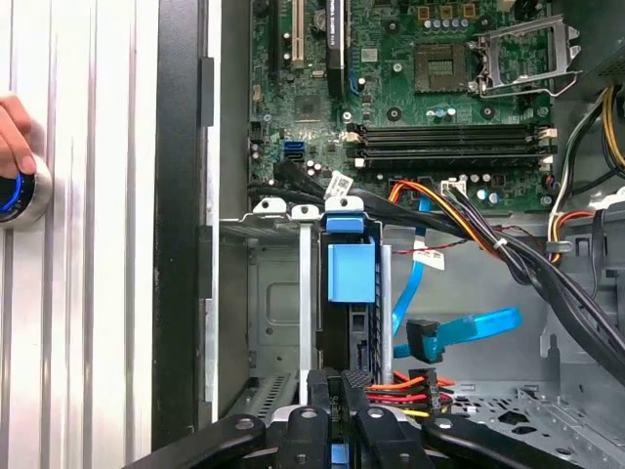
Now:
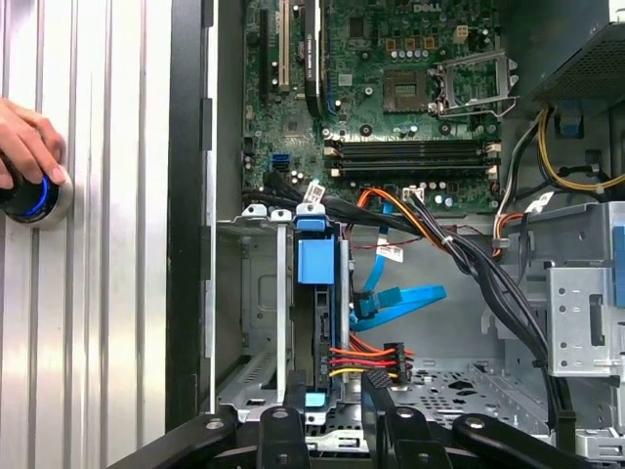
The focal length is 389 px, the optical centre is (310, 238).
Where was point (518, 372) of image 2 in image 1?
[578, 400]
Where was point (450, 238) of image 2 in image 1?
[504, 242]
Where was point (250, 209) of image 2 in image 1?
[264, 204]
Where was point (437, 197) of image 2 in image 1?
[480, 192]
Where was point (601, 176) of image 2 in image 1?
out of view
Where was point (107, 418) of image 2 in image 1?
[91, 449]
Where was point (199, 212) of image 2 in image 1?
[197, 209]
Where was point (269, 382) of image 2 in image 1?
hidden
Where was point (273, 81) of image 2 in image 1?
[286, 56]
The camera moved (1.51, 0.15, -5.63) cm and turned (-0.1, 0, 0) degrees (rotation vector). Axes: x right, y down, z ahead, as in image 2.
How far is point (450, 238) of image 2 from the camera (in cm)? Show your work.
In image 1: (504, 242)
Lens distortion: small
With the camera's turn undone = (504, 242) rotated by (0.1, 0, 0) degrees = (504, 241)
Shift in x = 504 - 450 = 54 px
Pixels from centre = 504 - 310 = 194 px
Depth = (focal length · move right - pixels from centre · move ahead) / shift = (389 · 1.51 - 194 · (-5.63)) / 54 = (587.39 - (-1092.22)) / 54 = 1679.61 / 54 = 31.1 cm
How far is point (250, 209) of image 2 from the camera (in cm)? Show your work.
In image 1: (264, 204)
Lens distortion: small
With the camera's turn undone = (264, 204) rotated by (0.1, 0, 0) degrees = (264, 203)
Shift in x = 264 - 250 = 14 px
Pixels from centre = 264 - 310 = -46 px
Depth = (focal length · move right - pixels from centre · move ahead) / shift = (389 · 1.51 - (-46) · (-5.63)) / 14 = (587.39 - 258.98) / 14 = 328.41 / 14 = 23.5 cm
